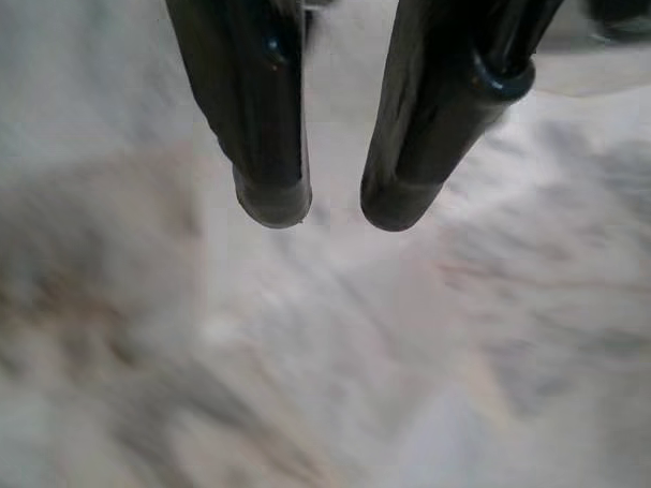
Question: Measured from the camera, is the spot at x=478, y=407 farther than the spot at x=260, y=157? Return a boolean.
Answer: true

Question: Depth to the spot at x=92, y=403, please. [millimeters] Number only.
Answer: 766

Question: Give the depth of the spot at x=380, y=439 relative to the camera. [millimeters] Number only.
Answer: 757

